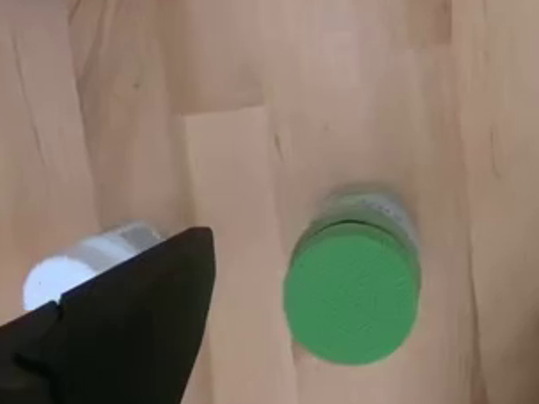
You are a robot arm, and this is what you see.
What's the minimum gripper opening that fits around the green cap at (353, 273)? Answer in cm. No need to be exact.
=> 4 centimeters.
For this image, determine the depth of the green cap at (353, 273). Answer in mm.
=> 180 millimeters.
